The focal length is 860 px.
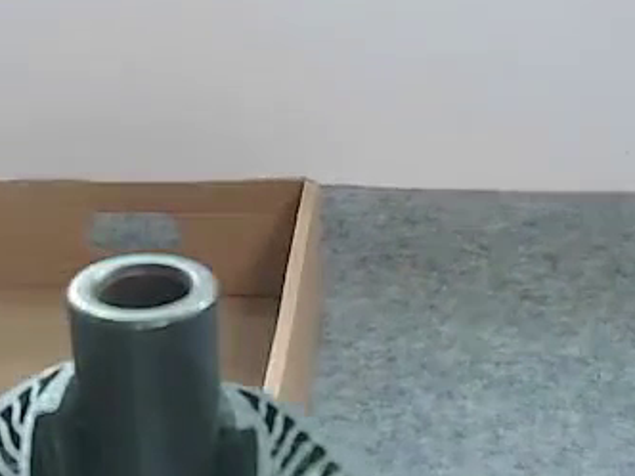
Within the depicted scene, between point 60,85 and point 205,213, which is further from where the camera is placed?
point 60,85

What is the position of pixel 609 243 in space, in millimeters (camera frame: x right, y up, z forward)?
(149, -3, 455)

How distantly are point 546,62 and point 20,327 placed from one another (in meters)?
0.304

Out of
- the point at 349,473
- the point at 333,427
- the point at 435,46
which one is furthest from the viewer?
the point at 435,46

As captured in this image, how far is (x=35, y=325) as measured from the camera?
43.7 cm

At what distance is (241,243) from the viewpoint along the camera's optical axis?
42.4 centimetres

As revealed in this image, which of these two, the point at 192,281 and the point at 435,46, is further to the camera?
the point at 435,46

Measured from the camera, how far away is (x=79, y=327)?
0.100 metres

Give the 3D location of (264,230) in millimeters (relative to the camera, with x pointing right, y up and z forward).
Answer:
(-26, 4, 417)

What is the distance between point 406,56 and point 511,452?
0.716 ft

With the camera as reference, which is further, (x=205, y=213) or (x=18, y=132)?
(x=18, y=132)

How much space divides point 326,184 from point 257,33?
0.341 ft

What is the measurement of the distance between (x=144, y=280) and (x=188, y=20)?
0.388 metres

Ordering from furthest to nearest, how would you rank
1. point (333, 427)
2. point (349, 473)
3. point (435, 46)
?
point (435, 46), point (333, 427), point (349, 473)

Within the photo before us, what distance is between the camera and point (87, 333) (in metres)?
0.100

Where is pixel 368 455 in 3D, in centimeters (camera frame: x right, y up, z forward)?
(2.0, -8.9, 35.3)

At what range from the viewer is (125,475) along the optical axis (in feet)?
0.349

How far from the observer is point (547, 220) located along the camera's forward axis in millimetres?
477

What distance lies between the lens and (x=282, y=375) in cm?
30.7

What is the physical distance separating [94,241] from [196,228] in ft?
0.194

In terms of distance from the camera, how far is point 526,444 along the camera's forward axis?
0.351 m

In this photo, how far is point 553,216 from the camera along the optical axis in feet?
1.577

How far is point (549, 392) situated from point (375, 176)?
7.35 inches
